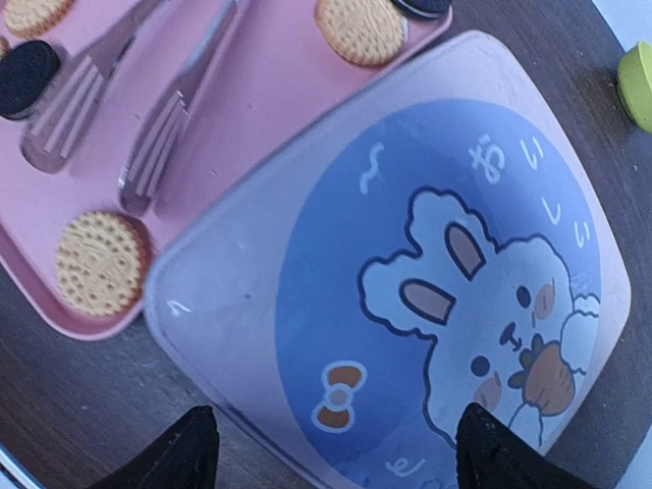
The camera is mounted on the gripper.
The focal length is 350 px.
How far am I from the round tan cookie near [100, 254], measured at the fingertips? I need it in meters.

Around 0.120 m.

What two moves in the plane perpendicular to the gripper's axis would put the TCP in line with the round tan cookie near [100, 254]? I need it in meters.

0.104 m to the left and 0.030 m up.

